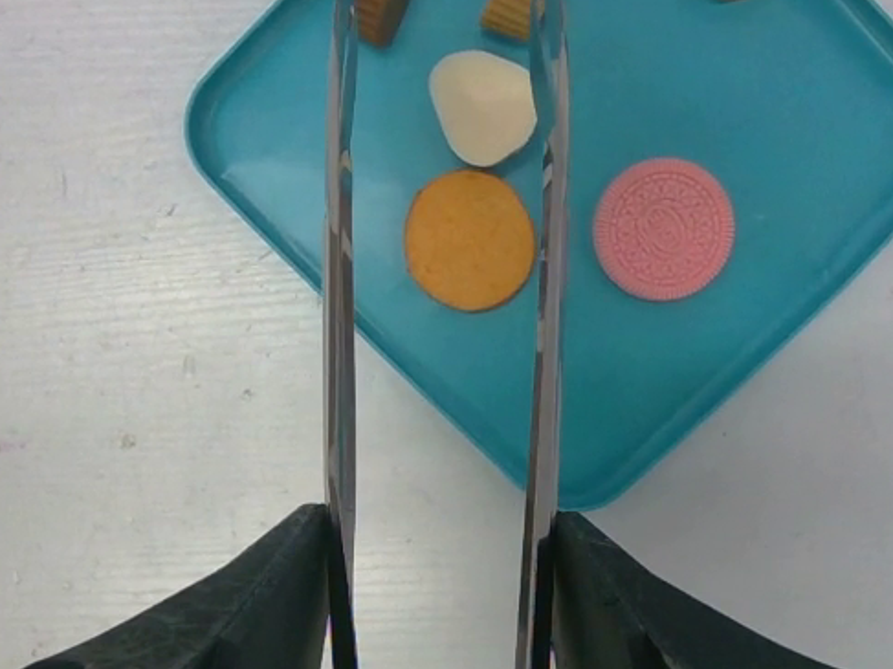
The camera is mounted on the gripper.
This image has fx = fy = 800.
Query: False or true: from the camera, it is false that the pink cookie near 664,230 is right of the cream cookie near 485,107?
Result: false
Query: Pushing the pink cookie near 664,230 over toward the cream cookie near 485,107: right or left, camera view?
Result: left
